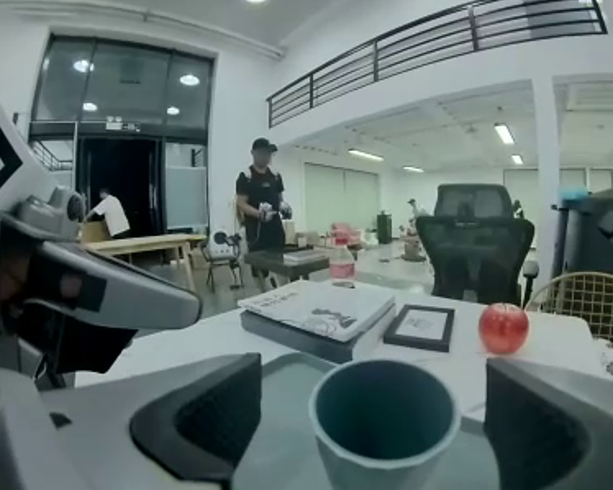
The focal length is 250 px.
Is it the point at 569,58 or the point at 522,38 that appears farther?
the point at 522,38

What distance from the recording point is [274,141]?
5319 mm

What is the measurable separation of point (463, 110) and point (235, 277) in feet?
13.356

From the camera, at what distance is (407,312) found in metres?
0.467

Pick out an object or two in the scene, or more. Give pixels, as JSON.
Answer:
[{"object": "cup", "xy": [381, 446]}]

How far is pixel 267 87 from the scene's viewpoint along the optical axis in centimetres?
539.4

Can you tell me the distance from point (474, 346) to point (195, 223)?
18.037 ft

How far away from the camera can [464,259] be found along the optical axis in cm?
96.4

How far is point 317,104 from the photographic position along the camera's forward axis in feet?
13.889

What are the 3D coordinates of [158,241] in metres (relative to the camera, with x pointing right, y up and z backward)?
(-1.621, 0.029, -2.627)

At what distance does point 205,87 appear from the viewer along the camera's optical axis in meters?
4.880

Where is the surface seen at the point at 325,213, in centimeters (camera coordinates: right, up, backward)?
(47.8, 81.7, -646.4)

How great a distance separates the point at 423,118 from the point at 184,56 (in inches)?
199.61

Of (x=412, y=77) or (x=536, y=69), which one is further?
(x=412, y=77)

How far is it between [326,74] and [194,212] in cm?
369.0

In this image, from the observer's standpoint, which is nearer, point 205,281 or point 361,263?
point 205,281

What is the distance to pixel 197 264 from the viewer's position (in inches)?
175.55

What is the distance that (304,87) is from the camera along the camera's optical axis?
4.348 m
